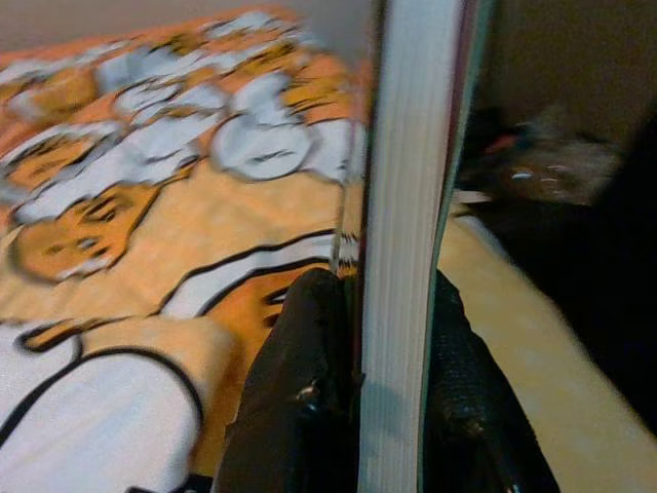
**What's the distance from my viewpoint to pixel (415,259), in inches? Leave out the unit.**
2.4

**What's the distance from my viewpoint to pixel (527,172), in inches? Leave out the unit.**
35.0

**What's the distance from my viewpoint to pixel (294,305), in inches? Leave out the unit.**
3.1

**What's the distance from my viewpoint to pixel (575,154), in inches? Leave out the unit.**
34.4

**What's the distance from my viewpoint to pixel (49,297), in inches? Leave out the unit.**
12.3

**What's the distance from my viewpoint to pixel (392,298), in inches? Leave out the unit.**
2.4

